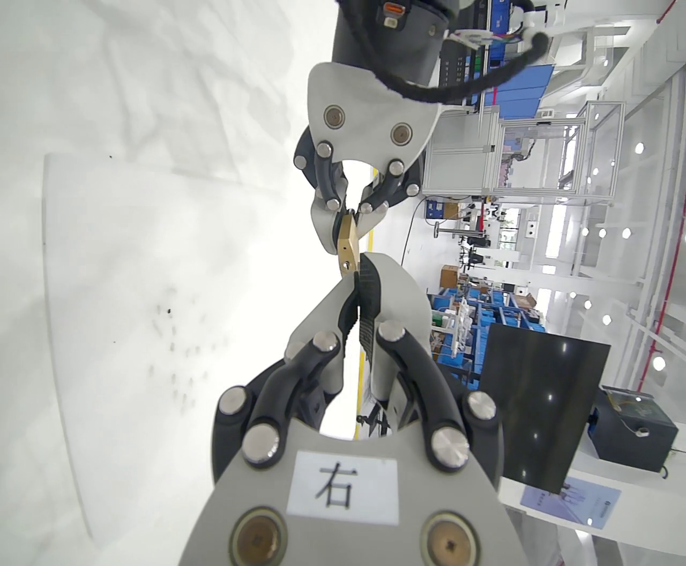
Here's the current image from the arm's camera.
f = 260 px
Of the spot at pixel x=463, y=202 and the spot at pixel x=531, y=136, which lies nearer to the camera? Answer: The spot at pixel x=531, y=136
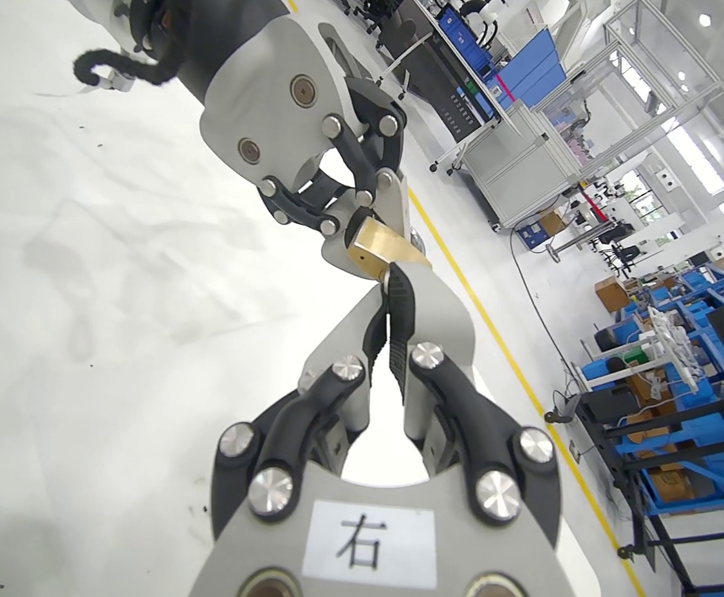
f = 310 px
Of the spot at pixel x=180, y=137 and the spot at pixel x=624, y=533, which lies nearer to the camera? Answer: The spot at pixel x=180, y=137
